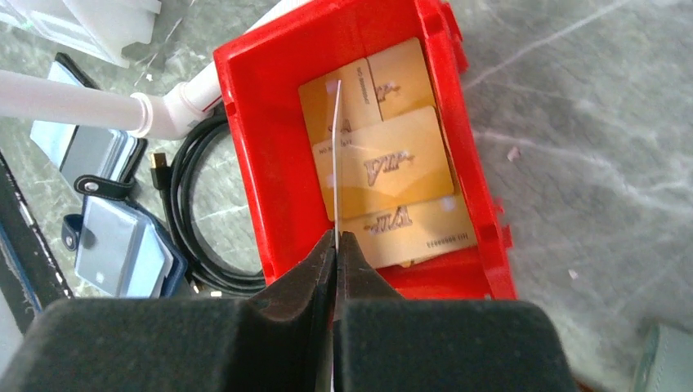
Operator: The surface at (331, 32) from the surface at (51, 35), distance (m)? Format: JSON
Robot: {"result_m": 0.296}
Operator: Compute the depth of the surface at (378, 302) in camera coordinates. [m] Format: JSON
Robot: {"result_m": 0.033}
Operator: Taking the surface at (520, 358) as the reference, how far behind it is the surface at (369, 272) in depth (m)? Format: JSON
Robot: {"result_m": 0.066}
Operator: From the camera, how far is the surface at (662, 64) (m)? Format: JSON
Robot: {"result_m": 0.179}
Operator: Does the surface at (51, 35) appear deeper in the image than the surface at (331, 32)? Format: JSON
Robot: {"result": true}
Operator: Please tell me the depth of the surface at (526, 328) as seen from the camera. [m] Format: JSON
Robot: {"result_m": 0.031}
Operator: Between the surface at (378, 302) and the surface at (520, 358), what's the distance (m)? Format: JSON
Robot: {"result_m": 0.013}
